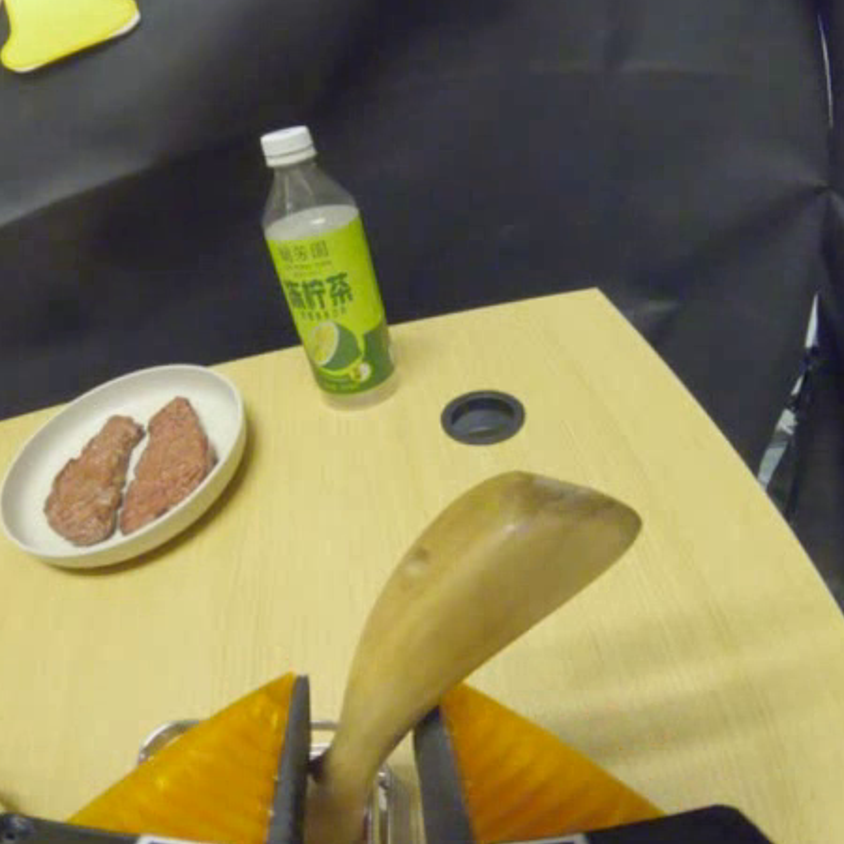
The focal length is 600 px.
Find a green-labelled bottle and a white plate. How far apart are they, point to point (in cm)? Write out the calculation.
Green-labelled bottle: at (321, 276), depth ≈ 35.8 cm
White plate: at (124, 464), depth ≈ 43.4 cm
Offset in the image plane ≈ 20.3 cm
Depth offset = 43.4 - 35.8 = 7.6 cm
Distance = √(offset in the image plane² + depth offset²) = √(20.3² + 7.6²) = 21.7 cm
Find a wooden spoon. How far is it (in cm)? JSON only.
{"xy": [443, 623], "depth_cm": 9.6}
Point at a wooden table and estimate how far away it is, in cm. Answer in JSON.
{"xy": [649, 642], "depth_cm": 23.7}
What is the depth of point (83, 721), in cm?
27.2
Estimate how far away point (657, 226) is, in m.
0.57
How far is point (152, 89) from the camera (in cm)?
45.5
